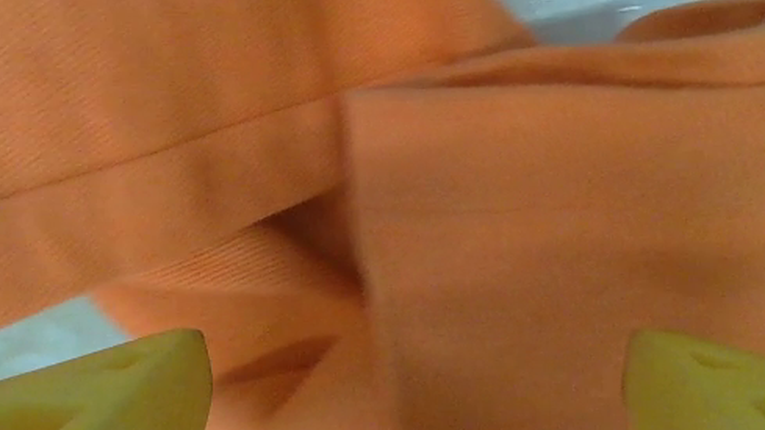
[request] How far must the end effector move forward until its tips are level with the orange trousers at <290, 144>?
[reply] Approx. 54 millimetres.
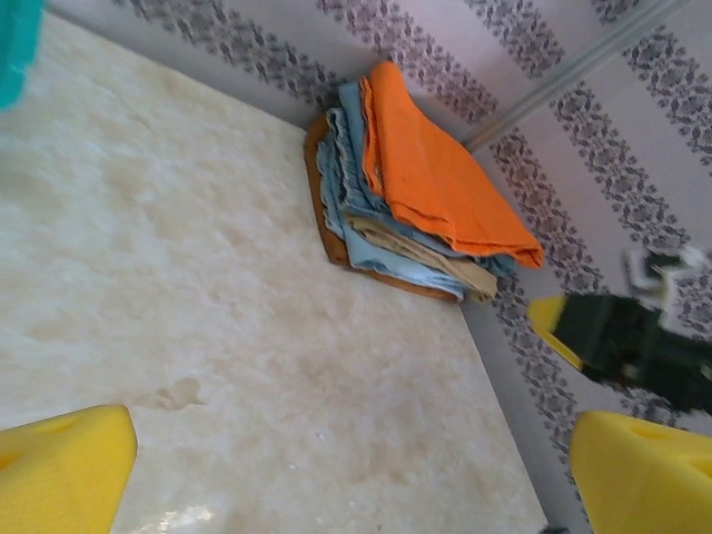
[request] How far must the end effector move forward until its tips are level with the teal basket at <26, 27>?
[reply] Approx. 280 millimetres.
